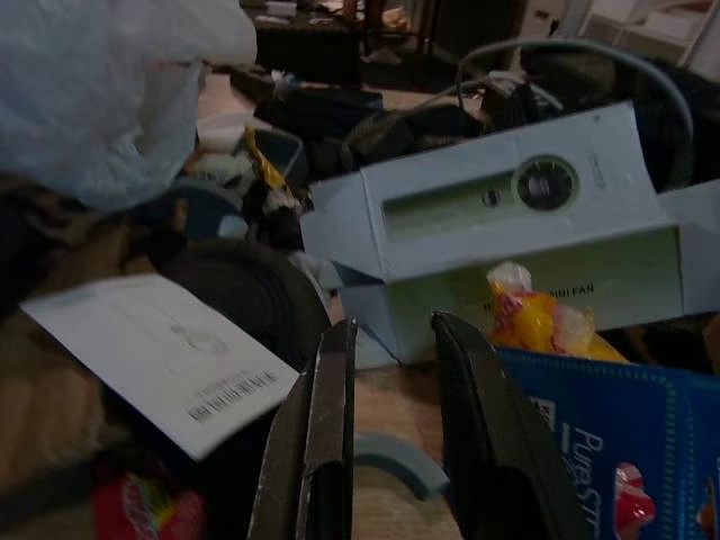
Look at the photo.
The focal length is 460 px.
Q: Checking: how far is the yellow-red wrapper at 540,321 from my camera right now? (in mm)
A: ~238 mm
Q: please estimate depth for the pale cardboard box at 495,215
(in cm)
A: ~30.0 cm
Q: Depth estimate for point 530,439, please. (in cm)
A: ~7.0 cm
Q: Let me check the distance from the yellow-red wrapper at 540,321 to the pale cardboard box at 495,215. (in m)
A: ~0.088 m
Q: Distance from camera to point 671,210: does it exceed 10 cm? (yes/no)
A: yes
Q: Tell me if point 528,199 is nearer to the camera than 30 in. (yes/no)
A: yes
